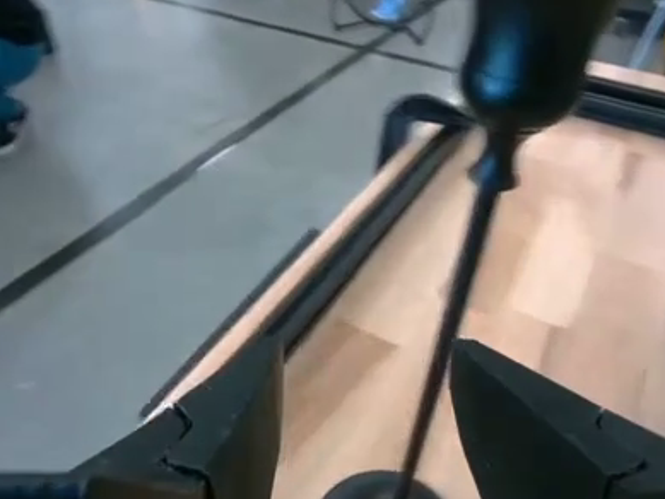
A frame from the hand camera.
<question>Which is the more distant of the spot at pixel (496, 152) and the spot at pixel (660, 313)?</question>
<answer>spot at pixel (660, 313)</answer>
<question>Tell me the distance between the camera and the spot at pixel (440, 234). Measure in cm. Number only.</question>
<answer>45.0</answer>
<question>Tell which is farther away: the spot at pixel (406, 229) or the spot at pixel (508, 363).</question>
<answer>spot at pixel (406, 229)</answer>
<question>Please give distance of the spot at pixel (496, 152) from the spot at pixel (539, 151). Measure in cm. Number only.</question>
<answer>50.2</answer>
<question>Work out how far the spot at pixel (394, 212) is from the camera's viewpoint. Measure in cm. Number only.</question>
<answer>44.3</answer>
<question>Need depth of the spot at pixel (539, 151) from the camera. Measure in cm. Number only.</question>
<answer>57.4</answer>
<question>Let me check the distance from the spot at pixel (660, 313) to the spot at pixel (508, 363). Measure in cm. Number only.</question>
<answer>36.9</answer>
